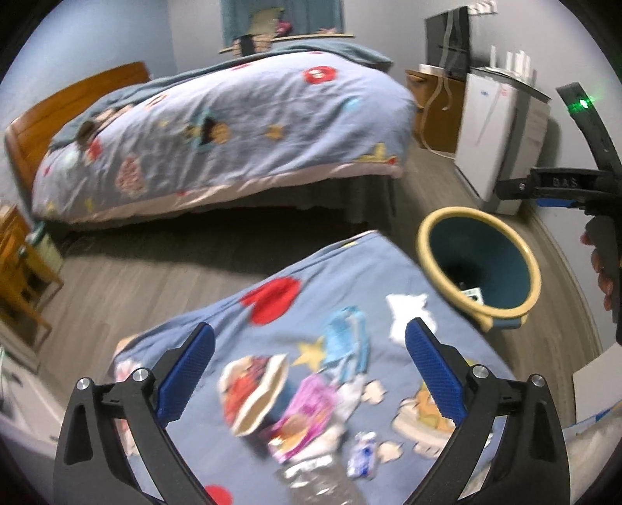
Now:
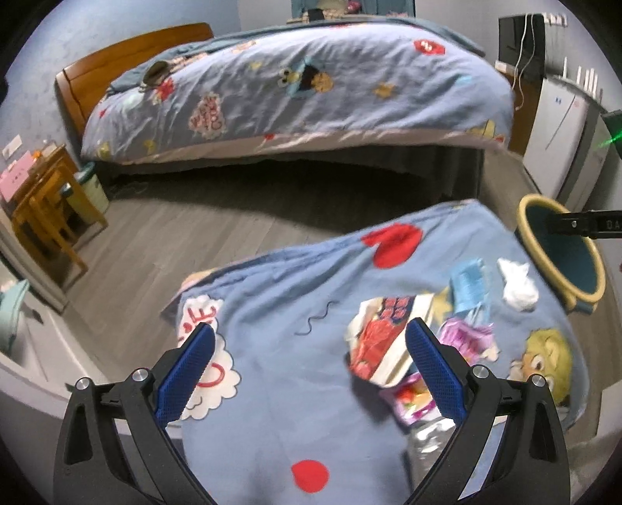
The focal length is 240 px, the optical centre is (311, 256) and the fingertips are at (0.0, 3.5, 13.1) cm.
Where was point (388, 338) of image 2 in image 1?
[246, 395]
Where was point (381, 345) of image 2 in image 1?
[241, 400]
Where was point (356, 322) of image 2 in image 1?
[221, 382]
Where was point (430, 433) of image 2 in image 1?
[297, 471]
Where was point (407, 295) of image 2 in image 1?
[272, 352]
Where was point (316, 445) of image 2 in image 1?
[221, 473]
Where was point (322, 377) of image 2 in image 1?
[215, 421]
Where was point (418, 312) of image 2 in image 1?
[269, 373]
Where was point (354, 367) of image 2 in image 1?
[225, 417]
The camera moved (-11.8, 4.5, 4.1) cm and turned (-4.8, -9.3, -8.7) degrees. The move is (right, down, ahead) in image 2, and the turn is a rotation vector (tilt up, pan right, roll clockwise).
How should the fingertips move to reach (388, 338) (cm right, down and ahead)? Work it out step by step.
In image 1: (246, 395)
Lens distortion: too large to triangulate
Depth ≈ 19.1 cm
Right of the camera ≈ 6.7 cm
Down from the camera ≈ 7.1 cm
Offset = (right, down, depth) - fingertips = (6.7, 7.1, 19.1) - (0.0, 3.5, 13.1) = (6.7, 3.6, 6.0) cm
Would closing now pinch that exact spot? no
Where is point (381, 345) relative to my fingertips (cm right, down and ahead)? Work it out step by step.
In image 1: (241, 400)
Lens distortion: too large to triangulate
Depth ≈ 19.1 cm
Right of the camera ≈ 6.1 cm
Down from the camera ≈ 7.7 cm
Offset = (right, down, depth) - fingertips = (6.1, 7.7, 19.1) - (0.0, 3.5, 13.1) = (6.1, 4.2, 6.0) cm
Would closing now pinch that exact spot? no
